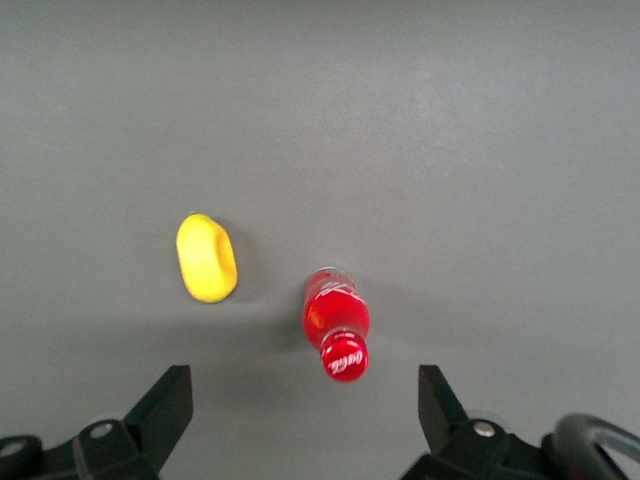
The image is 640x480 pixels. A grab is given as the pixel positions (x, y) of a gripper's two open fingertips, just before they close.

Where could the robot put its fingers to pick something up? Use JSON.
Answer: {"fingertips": [[177, 264], [238, 250]]}

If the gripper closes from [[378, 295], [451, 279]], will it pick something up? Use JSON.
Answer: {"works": false, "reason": "misses"}

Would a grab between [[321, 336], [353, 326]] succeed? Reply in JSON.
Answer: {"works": false, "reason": "too_narrow"}

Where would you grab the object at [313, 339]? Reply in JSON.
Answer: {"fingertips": [[309, 369], [372, 311]]}

